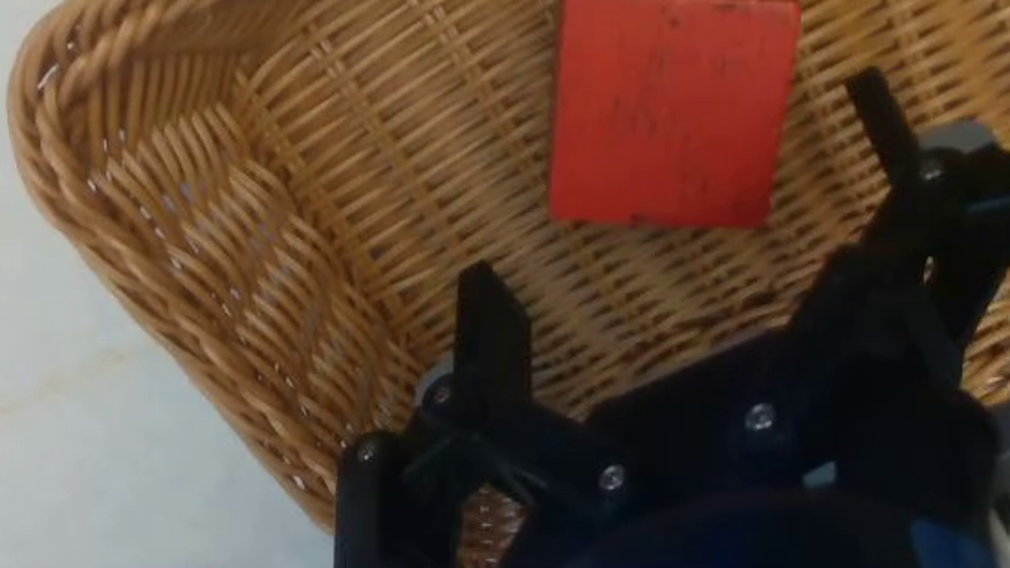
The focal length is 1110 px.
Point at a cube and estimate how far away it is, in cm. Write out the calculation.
Pixel: (675, 94)
Endpoints: (555, 86), (784, 98)
Size in pixels = sqrt((784 - 555)^2 + (98 - 86)^2) = 229 px
Real size ≈ 5.0 cm
Depth = focal length * real size / size in pixels = 1110 * 5.0 / 229 = 24.2 cm
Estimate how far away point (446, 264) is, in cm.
31.4
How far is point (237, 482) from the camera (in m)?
0.367
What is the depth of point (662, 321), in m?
0.322
